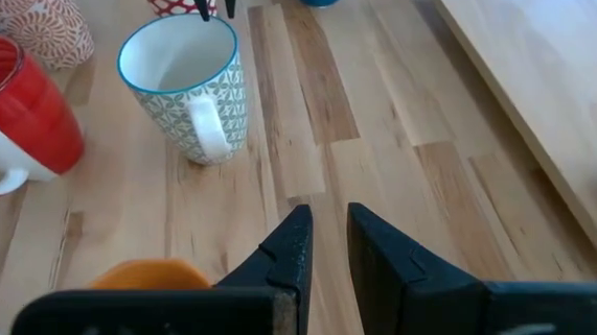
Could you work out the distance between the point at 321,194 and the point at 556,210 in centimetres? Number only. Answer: 19.3
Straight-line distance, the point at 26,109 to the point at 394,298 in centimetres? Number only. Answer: 28.9
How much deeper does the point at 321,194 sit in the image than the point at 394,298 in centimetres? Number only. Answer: 22.6
